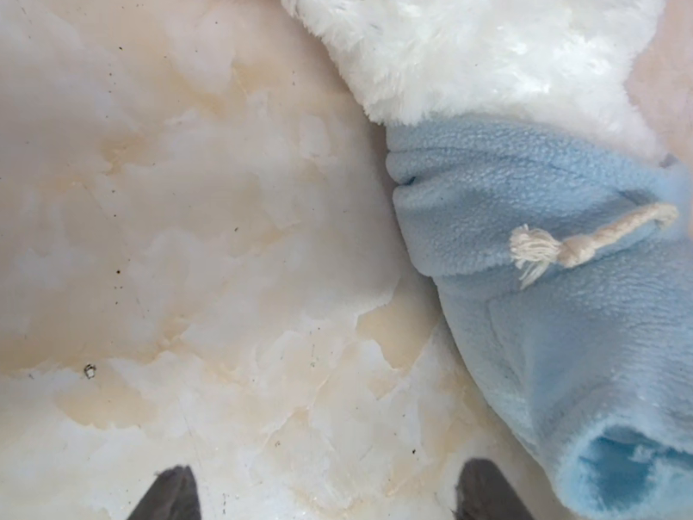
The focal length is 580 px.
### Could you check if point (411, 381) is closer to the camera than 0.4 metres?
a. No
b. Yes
b

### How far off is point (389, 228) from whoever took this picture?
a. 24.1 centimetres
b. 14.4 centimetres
a

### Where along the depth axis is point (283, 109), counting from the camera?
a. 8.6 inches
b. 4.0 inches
a

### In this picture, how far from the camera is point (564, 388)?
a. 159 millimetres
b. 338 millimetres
a

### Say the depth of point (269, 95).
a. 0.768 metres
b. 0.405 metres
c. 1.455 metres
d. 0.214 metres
d

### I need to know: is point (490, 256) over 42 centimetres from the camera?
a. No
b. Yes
a

